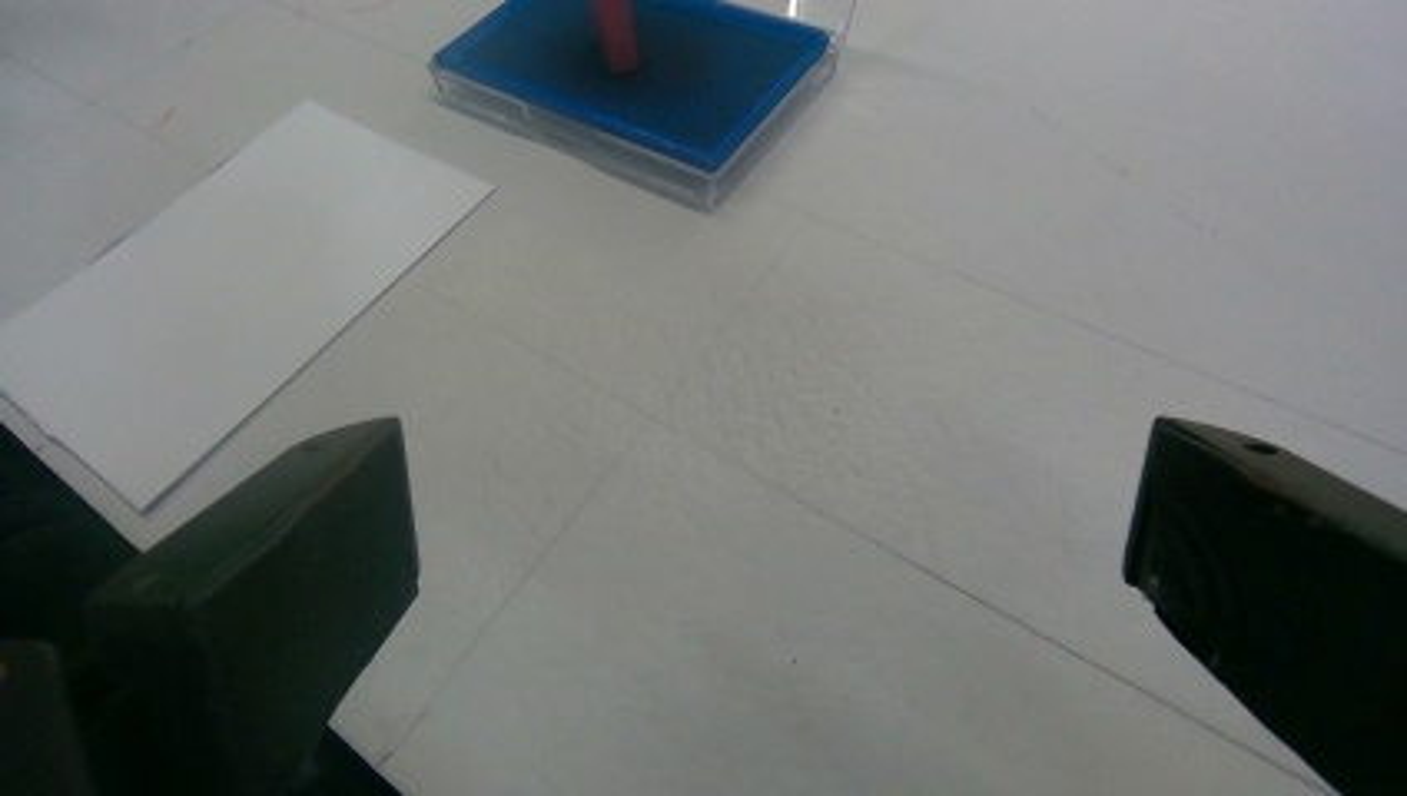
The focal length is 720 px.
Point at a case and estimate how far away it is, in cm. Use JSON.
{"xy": [698, 81], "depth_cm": 26.2}
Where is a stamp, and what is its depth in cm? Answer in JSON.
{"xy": [612, 38], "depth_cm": 25.8}
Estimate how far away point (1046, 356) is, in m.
0.21
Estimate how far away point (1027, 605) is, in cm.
17.1
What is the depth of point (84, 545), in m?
0.20
